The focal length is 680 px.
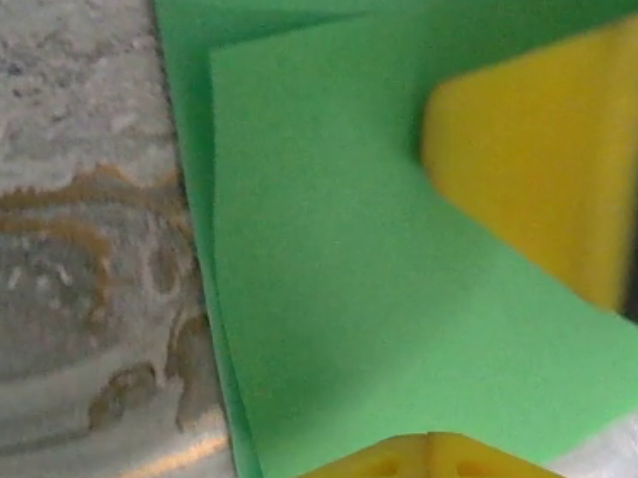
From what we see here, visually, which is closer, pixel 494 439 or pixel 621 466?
pixel 494 439

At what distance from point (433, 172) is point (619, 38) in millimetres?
37

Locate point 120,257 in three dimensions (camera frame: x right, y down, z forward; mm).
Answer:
(-25, 2, 89)

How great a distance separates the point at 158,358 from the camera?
0.096 metres

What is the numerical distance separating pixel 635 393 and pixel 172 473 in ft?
0.372

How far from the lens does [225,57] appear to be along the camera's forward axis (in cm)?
8.7

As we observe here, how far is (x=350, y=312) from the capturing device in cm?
10.8

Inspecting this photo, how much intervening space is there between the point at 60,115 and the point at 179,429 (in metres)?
0.047

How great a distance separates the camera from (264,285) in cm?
10.0

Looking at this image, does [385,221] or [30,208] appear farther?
[385,221]

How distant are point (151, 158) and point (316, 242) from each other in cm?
2.7

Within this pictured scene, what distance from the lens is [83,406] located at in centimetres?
9.3

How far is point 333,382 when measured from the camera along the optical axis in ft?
0.364

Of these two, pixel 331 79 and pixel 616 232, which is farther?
pixel 331 79

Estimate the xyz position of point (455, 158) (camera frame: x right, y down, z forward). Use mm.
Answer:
(20, -12, 96)

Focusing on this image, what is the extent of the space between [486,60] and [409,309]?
0.043m

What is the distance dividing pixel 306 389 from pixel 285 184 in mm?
34

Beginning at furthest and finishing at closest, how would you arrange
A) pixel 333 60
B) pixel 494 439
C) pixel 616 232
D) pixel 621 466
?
1. pixel 621 466
2. pixel 494 439
3. pixel 333 60
4. pixel 616 232

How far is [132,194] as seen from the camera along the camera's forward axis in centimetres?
8.7

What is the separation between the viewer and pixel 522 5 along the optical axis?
0.106 meters

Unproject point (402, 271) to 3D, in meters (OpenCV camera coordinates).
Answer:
(0.014, 0.005, 0.111)

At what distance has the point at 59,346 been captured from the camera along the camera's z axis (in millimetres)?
89

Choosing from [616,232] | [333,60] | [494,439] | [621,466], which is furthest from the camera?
[621,466]
